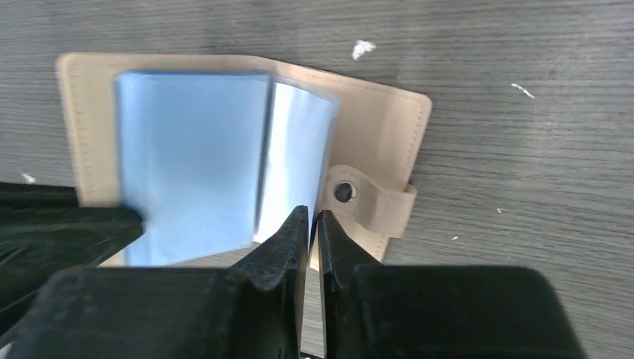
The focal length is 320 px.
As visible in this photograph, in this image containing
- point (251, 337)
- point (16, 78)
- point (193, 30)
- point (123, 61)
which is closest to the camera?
point (251, 337)

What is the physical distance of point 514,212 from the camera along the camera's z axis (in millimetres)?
141

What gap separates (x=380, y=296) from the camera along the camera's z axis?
0.033 m

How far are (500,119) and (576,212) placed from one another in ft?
0.167

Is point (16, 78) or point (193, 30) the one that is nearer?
point (193, 30)

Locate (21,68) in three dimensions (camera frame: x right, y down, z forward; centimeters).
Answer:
(-19.6, -7.4, 21.2)

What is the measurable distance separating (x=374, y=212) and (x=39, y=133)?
24.6 cm

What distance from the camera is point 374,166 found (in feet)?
0.492

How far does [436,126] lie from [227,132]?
3.50 inches

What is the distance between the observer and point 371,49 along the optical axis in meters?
0.136

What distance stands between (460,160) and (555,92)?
0.136 ft

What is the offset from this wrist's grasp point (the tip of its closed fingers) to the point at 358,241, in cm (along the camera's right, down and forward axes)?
(2.3, 1.4, 1.7)

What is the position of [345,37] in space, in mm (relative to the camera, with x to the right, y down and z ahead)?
(11, -62, 138)

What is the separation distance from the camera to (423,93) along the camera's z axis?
0.445 feet

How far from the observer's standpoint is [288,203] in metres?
0.156

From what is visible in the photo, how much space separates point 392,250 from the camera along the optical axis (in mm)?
168

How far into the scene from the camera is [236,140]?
0.458 ft

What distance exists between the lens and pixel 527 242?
0.143 m

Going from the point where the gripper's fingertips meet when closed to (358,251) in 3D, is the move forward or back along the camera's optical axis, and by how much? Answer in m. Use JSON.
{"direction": "back", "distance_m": 0.054}

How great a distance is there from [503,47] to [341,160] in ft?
0.259

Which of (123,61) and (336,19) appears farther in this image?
(336,19)

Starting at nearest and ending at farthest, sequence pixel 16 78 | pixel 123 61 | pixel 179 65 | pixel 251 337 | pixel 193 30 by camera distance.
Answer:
1. pixel 251 337
2. pixel 123 61
3. pixel 179 65
4. pixel 193 30
5. pixel 16 78

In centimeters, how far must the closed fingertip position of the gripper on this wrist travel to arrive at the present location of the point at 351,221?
2.3

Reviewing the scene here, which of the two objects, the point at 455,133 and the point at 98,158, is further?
the point at 455,133

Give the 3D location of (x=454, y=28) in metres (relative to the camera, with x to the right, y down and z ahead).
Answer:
(0.052, -0.059, 0.124)

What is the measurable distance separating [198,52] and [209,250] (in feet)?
0.327

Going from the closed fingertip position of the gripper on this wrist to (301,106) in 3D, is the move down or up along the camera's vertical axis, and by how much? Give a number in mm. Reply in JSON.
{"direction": "up", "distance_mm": 49}
